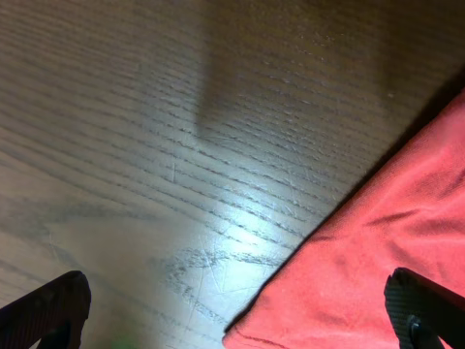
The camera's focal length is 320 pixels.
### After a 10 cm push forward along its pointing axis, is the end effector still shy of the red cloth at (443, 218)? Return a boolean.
false

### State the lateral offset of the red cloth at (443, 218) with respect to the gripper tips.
Close to 10.2 cm right.

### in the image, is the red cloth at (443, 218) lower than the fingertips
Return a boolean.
False.

